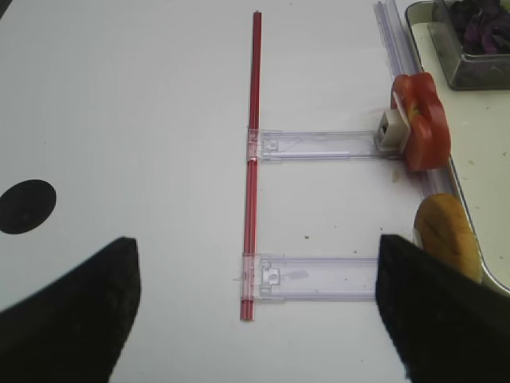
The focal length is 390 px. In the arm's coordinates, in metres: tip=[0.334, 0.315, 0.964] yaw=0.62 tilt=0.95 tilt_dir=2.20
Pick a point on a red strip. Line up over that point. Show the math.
Red strip: pixel (251, 159)
Going straight down, the gripper lands at: (261, 361)
Offset right in the image: about -0.007 m
Offset up in the image: about 0.187 m
Image right, in the arm's axes = (cos(yaw), sin(yaw)) = (cos(0.62), sin(0.62)) = (0.814, 0.581)
Image up, in the arm's axes = (-sin(yaw), cos(yaw)) = (-0.581, 0.814)
Move = offset right * image right + offset up * image up = -0.007 * (0.814, 0.581) + 0.187 * (-0.581, 0.814) = (-0.114, 0.148) m
Target = tip + move = (0.334, 0.315) + (-0.114, 0.148) = (0.220, 0.463) m
Distance to move = sqrt((-0.114)^2 + 0.148^2) = 0.187 m
Lined up before moving (within 0.02 m)? 0.187 >= 0.02, so no
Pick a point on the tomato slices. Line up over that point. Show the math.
Tomato slices: pixel (422, 119)
Going straight down, the gripper lands at: (261, 361)
Offset right in the image: about 0.142 m
Offset up in the image: about 0.179 m
Image right, in the arm's axes = (cos(yaw), sin(yaw)) = (cos(0.62), sin(0.62)) = (0.814, 0.581)
Image up, in the arm's axes = (-sin(yaw), cos(yaw)) = (-0.581, 0.814)
Move = offset right * image right + offset up * image up = 0.142 * (0.814, 0.581) + 0.179 * (-0.581, 0.814) = (0.012, 0.228) m
Target = tip + move = (0.334, 0.315) + (0.012, 0.228) = (0.346, 0.543) m
Distance to move = sqrt(0.012^2 + 0.228^2) = 0.228 m
Lined up before moving (within 0.02 m)? 0.228 >= 0.02, so no
